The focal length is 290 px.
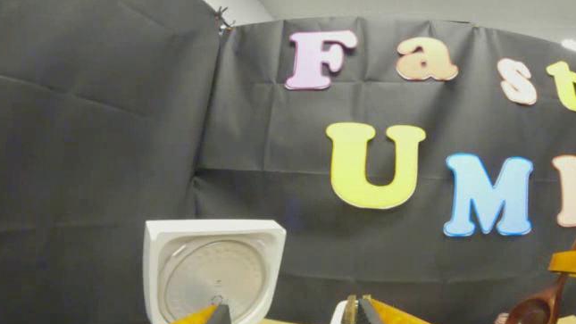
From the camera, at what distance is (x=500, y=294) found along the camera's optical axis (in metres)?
0.67

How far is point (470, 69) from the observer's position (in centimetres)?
97.1

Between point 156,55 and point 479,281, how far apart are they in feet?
4.79

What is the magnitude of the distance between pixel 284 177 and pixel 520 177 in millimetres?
905

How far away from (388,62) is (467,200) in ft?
2.34

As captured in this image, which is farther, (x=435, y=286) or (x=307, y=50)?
(x=307, y=50)

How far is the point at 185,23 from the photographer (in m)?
1.02

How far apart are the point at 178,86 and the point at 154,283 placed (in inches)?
34.46

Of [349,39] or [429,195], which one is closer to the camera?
[429,195]

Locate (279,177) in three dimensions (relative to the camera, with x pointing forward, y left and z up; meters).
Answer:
(1.063, 0.034, -0.064)

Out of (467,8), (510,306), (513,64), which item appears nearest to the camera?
(510,306)

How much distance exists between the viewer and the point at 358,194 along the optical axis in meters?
0.97

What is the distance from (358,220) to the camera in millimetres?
956

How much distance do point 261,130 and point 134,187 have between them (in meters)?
0.55

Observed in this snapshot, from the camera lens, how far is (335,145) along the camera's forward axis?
3.409ft

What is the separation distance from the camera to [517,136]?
0.83m

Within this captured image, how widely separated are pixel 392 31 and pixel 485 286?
1.26 m

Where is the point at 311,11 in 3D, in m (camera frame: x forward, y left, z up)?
(2.689, -0.235, 1.869)

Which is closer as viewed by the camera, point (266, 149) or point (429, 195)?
point (429, 195)

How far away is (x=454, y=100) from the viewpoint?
0.97 metres

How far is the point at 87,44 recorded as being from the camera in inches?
24.19

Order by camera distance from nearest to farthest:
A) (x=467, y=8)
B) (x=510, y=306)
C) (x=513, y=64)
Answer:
(x=510, y=306), (x=513, y=64), (x=467, y=8)

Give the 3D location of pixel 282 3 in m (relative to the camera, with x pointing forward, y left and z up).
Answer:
(2.628, 0.070, 1.950)
